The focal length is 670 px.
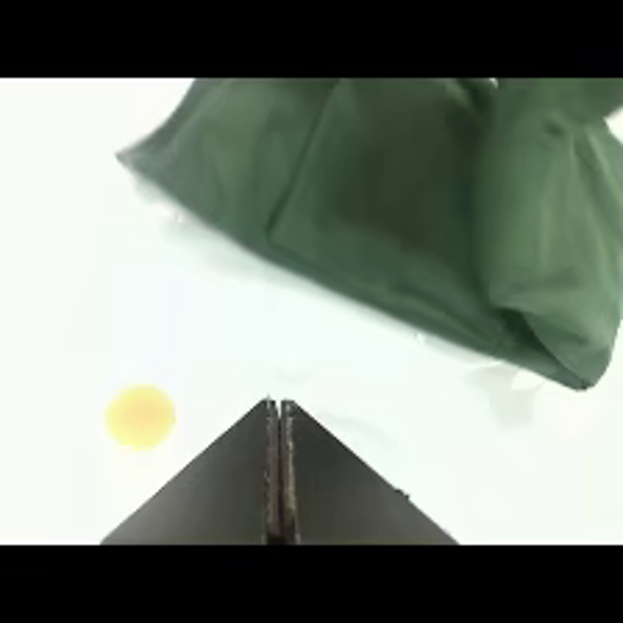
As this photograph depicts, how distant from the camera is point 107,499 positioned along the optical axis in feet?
1.179

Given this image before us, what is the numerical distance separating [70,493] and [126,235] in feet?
0.465

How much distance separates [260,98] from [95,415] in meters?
0.205

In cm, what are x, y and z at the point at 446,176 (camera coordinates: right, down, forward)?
(9.9, -9.3, 42.6)

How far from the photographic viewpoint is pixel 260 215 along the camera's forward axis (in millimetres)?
396

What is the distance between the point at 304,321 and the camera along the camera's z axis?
0.407m

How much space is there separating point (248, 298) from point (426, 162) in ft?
0.472

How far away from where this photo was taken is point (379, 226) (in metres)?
0.419

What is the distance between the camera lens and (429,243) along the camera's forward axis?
1.401 feet

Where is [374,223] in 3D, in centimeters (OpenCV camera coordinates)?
(5.2, -6.2, 41.8)

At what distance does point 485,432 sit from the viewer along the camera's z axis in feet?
1.496

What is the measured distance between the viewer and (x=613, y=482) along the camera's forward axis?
50.1cm

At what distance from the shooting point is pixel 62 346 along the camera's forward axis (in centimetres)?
35.3

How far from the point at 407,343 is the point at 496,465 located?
111 mm

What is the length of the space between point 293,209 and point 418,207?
0.271 feet

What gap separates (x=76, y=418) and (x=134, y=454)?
3.7 centimetres

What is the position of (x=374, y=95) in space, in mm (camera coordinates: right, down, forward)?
(52, -140, 414)

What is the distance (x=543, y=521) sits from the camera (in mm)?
475
